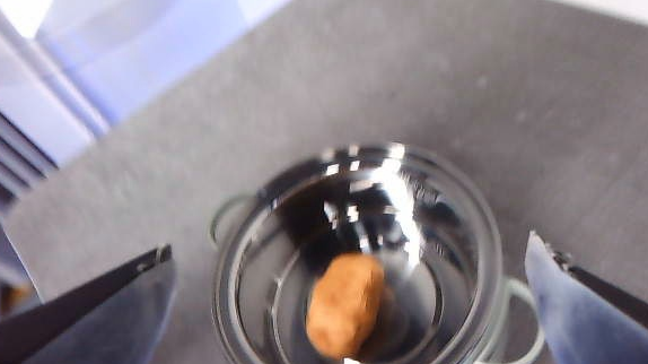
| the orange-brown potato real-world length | 9 centimetres |
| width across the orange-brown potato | 6 centimetres |
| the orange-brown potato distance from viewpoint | 42 centimetres |
